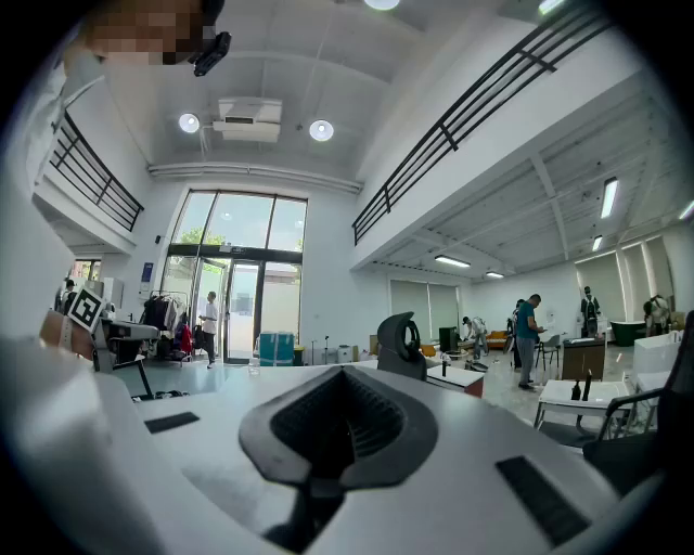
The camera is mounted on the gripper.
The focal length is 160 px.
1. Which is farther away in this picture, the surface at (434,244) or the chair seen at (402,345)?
the surface at (434,244)
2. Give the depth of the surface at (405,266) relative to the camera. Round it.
~15 ft
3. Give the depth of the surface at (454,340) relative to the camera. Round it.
~13 ft
